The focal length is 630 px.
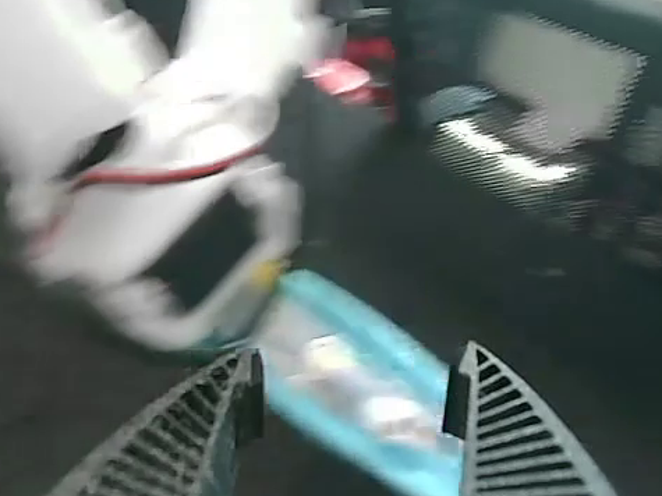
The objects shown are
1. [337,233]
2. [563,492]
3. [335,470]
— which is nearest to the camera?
[563,492]

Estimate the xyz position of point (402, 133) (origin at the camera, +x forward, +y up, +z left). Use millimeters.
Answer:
(601, 109, -67)

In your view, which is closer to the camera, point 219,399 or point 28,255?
point 219,399

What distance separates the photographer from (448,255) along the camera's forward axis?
47.0 centimetres

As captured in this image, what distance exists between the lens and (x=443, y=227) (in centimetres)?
49.4

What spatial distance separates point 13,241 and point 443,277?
1.004 feet

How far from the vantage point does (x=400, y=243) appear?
0.48 m

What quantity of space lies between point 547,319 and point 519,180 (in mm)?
167

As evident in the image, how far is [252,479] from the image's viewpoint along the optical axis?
32.1 centimetres

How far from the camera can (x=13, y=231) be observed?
45.1 cm

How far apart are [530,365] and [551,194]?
0.20 m

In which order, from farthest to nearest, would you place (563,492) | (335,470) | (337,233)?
1. (337,233)
2. (335,470)
3. (563,492)

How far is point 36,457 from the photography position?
0.32 meters

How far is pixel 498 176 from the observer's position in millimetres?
556

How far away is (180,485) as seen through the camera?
89 mm

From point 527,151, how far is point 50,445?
0.42 meters

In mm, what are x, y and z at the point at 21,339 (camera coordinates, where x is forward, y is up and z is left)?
(380, -55, 188)

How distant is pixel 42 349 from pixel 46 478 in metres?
0.09

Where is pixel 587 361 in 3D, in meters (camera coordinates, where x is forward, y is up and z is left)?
(0.401, -0.072, -0.161)

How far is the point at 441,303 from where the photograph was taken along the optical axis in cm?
43.2

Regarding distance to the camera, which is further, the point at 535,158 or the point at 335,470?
the point at 535,158

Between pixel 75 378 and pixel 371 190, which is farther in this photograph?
pixel 371 190

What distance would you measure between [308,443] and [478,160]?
1.089 feet
